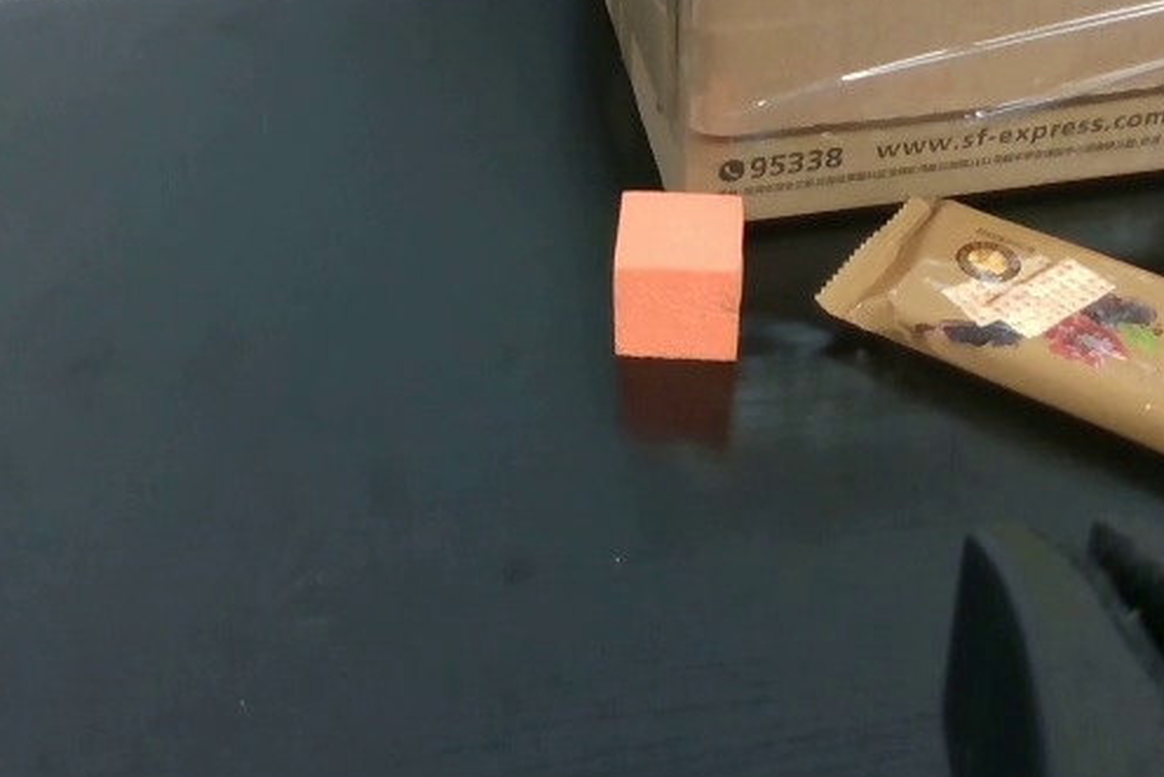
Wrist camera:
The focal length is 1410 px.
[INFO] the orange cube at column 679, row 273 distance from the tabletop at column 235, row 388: 13.2 cm.
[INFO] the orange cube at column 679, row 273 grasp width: 3.5 cm.
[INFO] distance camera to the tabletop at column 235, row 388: 41.2 cm.
